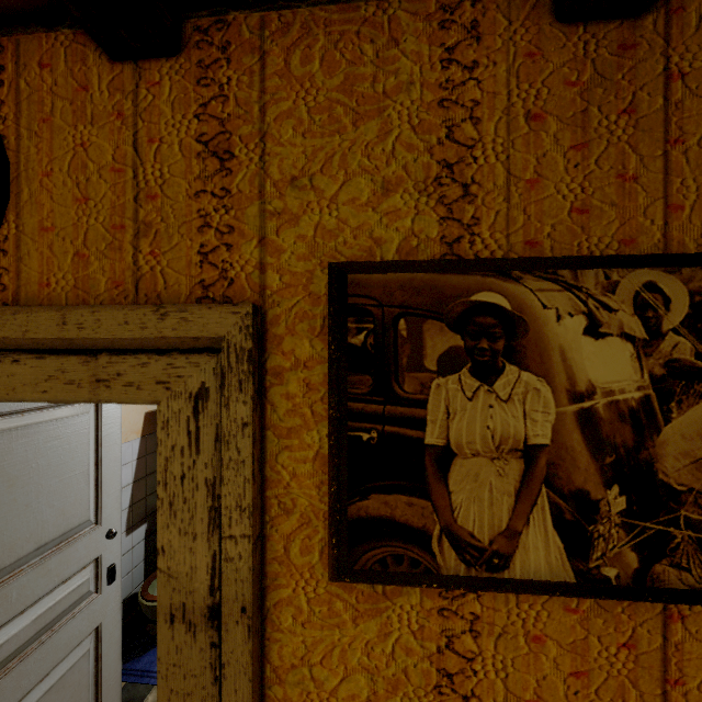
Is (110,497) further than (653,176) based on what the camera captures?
Yes

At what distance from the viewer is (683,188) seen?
61 cm

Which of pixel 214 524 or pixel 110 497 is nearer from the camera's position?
pixel 214 524

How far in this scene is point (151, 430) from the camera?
3254 millimetres

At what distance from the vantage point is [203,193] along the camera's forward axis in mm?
693

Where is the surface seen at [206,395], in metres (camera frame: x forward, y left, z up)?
(0.68, 0.28, -0.09)

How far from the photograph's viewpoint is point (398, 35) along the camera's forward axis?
2.15 ft

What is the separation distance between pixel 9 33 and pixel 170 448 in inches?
36.6

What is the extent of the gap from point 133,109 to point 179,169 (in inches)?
6.3

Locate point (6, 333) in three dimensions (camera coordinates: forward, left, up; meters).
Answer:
(0.68, 0.67, 0.03)

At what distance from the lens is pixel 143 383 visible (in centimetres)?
69

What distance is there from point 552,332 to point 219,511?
70 centimetres

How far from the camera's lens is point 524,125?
63 cm

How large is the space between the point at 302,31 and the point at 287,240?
0.40m

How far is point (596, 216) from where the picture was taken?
2.04 feet

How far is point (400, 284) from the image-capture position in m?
0.65

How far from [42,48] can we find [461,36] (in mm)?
848

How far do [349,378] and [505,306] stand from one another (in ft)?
1.02

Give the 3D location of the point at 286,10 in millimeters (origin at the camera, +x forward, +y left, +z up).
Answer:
(677, 124, 657)

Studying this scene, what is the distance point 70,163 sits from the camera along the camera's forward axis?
721 mm

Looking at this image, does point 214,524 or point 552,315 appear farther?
point 214,524
